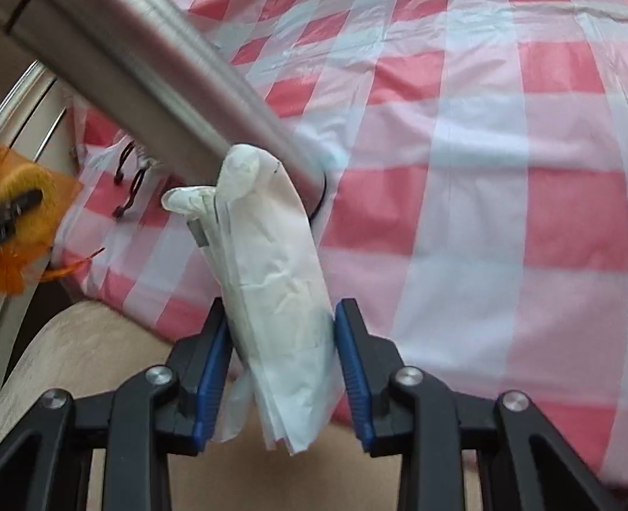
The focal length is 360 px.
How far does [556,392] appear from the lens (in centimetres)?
11.2

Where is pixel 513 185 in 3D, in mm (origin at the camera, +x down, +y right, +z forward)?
(-31, 98, 156)

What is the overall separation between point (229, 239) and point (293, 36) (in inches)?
12.74

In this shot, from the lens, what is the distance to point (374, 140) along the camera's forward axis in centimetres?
21.4

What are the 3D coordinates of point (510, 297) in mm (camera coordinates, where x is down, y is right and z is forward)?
(20, 84, 138)

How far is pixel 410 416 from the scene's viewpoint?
7.6cm

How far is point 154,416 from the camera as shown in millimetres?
69

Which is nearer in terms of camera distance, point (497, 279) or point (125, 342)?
point (497, 279)

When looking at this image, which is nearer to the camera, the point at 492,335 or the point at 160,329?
the point at 492,335

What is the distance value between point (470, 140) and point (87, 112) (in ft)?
1.529

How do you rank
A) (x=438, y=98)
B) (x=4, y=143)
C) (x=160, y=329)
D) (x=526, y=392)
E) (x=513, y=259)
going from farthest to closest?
(x=4, y=143)
(x=160, y=329)
(x=438, y=98)
(x=513, y=259)
(x=526, y=392)

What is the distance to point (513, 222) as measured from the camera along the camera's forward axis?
0.149m

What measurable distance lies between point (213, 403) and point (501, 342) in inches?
4.45

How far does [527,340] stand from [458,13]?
247 millimetres

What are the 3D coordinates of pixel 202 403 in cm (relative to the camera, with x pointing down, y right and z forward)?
(3.5, -2.5, 7.6)

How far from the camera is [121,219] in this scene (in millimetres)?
349

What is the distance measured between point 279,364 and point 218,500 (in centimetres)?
11.9

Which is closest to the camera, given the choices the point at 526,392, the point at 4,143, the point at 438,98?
the point at 526,392

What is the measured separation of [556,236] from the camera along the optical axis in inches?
5.33

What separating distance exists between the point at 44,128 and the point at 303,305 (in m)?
0.522

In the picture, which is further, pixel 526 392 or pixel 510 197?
pixel 510 197

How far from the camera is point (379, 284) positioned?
17.4 cm

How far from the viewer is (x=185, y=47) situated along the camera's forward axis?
0.406 feet
